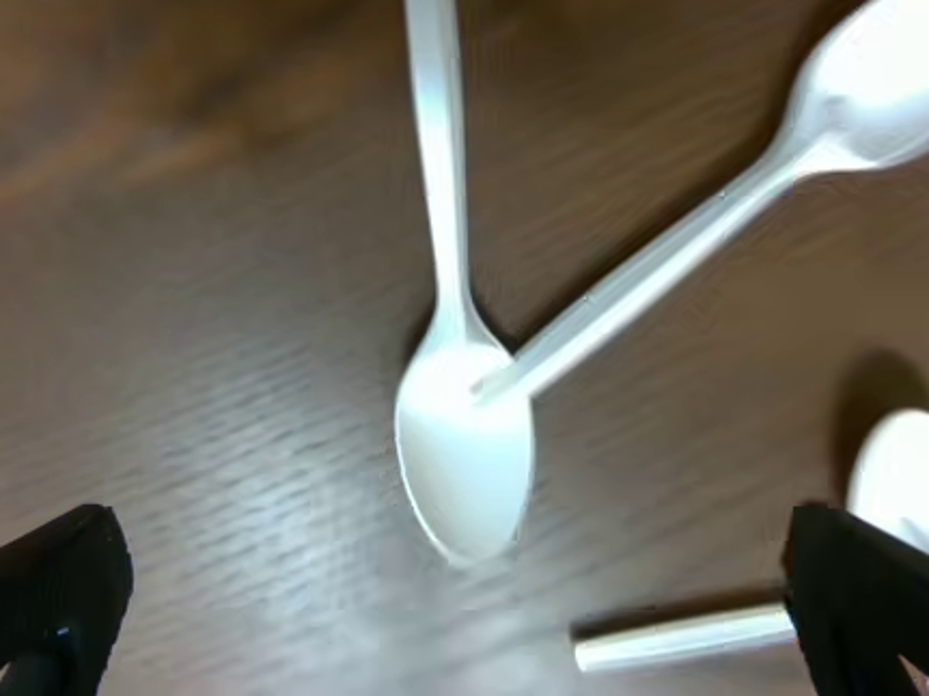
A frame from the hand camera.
What is the remaining forward travel for the fingers to reach the white handle at (729,632), in inches? Roughly is fine.
3

Is the white utensil at (925,57) still farther away than 7in along the line the tool tip is pointing?
no

Where do I need to move, side to side and up and down, to be pointing at the white utensil at (925,57), in inches? Roughly is fine. Use signs: + is right and up.
[+5, +2]

Which way in the onboard image, up or down, gets the tool pointing at the white handle at (729,632)?
down

Operator check: the white handle at (729,632) left or right of TCP?
right

